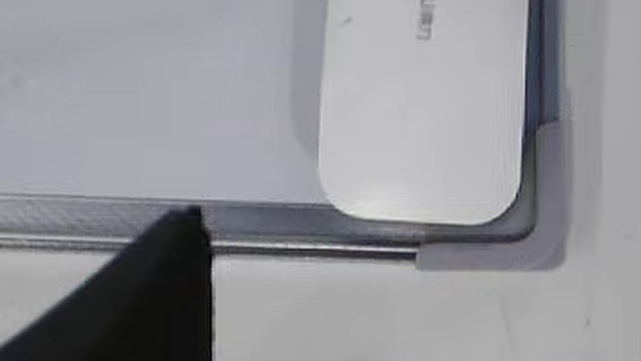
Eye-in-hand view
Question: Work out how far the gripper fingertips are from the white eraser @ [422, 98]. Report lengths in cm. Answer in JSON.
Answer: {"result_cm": 14.3}

